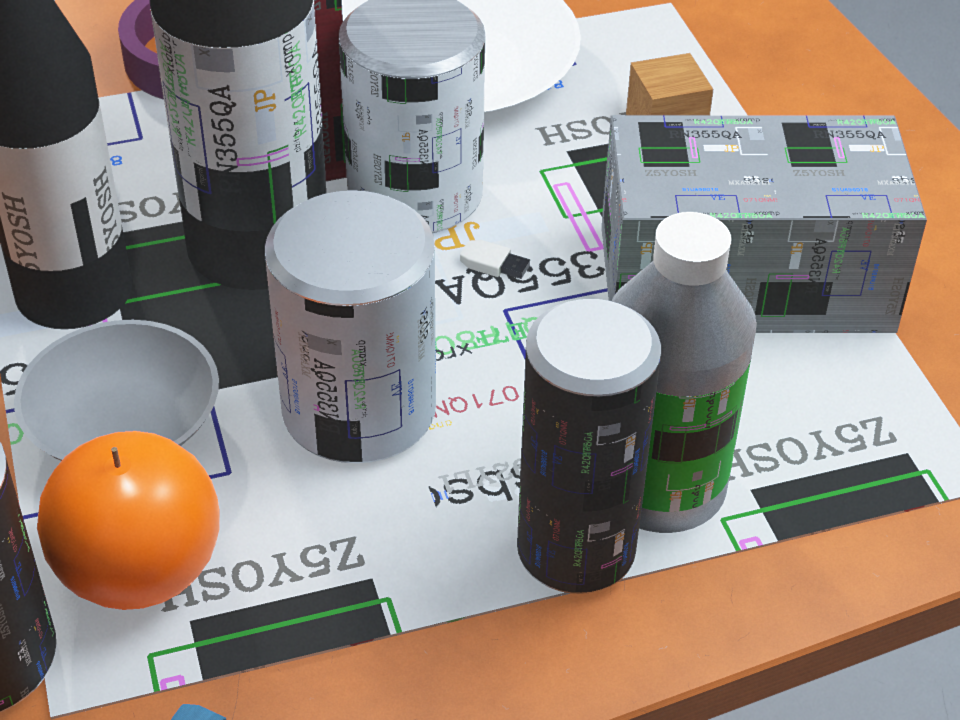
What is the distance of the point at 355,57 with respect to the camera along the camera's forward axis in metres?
0.832

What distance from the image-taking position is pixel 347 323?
71.7 centimetres

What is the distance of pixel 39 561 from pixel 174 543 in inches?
3.57

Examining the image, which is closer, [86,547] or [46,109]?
[86,547]

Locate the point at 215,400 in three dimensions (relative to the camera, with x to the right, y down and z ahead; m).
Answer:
(-0.123, 0.019, 0.783)

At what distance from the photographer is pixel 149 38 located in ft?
3.358

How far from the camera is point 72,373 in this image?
0.812 meters

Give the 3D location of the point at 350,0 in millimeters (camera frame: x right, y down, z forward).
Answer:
(-79, -218, 1020)

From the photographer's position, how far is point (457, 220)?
35.43 inches

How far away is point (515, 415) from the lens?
81.0 centimetres

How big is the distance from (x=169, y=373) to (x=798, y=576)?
313 millimetres

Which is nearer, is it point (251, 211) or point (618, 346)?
point (618, 346)

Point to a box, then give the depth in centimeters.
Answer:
(780, 207), 80.3 centimeters

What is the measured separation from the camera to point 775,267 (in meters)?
0.819

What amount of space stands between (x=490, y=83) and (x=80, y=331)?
30.6 centimetres

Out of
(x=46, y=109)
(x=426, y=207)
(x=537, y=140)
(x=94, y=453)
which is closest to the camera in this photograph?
(x=94, y=453)

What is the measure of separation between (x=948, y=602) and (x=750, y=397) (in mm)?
140

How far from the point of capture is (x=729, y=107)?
0.984 m
